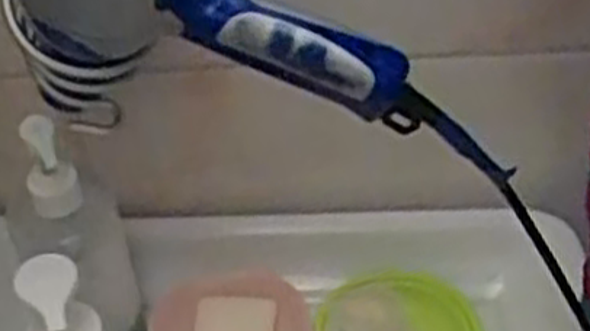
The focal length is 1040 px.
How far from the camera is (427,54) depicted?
67.1cm

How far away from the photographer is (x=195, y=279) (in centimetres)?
71.6

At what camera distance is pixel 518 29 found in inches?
26.51

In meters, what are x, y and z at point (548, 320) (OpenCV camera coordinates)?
(0.163, 0.100, 0.685)

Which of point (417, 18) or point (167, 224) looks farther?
point (167, 224)

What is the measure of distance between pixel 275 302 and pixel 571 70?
0.821 feet

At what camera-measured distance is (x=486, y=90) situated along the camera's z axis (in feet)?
2.287

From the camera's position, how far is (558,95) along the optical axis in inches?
27.98

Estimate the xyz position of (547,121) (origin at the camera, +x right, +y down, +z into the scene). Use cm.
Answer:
(17.0, -3.0, 72.0)

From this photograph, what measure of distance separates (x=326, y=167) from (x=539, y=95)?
0.543 ft

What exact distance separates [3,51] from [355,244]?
0.272 metres

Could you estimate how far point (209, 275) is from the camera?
714 millimetres

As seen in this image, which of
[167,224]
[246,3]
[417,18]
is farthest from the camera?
[167,224]

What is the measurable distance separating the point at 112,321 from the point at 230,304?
86mm

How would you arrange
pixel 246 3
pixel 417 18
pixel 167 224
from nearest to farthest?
pixel 246 3, pixel 417 18, pixel 167 224

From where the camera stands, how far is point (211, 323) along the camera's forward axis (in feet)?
2.290

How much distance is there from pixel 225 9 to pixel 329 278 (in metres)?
0.261

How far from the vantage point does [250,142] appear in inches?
28.99

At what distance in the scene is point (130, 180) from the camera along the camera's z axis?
0.726m

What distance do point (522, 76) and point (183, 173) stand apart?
240 millimetres

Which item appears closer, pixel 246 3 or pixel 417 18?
pixel 246 3

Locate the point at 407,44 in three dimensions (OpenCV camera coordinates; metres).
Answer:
(0.071, -0.077, 0.668)

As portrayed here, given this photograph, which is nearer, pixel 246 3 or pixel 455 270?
pixel 246 3
